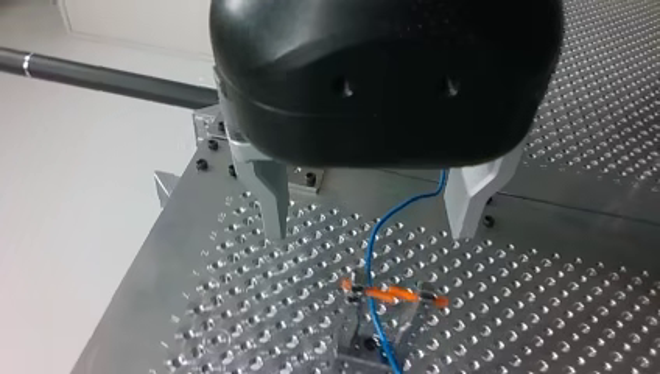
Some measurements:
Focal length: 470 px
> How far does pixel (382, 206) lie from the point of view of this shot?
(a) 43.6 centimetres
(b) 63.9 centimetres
(a)
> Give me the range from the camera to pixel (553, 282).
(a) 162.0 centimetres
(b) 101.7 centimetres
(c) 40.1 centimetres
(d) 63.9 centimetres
(c)
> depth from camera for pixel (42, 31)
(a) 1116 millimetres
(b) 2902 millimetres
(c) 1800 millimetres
(c)
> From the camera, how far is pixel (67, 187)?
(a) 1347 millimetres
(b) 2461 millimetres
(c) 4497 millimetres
(a)
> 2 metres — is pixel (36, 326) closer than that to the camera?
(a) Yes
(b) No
(a)
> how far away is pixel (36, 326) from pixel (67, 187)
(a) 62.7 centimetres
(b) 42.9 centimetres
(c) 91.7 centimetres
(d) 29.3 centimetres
(b)
